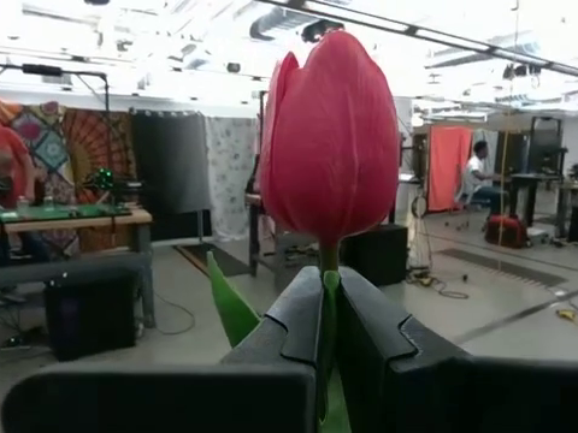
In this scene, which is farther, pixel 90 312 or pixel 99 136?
pixel 99 136

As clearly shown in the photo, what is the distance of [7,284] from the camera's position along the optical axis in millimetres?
2418

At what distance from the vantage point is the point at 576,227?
4876 millimetres

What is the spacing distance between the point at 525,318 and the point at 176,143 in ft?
14.597

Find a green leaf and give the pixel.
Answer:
(226, 304)

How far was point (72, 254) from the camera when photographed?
2.777 meters

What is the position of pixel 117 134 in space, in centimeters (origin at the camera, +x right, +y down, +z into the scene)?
(-216.7, -104.2, 493.8)

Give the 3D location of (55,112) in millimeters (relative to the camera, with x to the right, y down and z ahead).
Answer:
(-2127, -951, 3561)

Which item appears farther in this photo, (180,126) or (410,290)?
(180,126)

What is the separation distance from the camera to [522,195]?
5.188 meters

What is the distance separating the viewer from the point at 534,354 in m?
2.537

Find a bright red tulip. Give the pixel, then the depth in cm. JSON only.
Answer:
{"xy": [329, 136], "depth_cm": 8.8}

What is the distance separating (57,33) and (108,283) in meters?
3.265

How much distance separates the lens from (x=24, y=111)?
345.2 cm

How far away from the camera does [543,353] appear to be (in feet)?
8.385

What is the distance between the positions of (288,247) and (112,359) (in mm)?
1796

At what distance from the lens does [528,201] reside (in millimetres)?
4995

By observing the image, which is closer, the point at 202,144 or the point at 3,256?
the point at 3,256

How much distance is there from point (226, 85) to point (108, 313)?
3.693 m
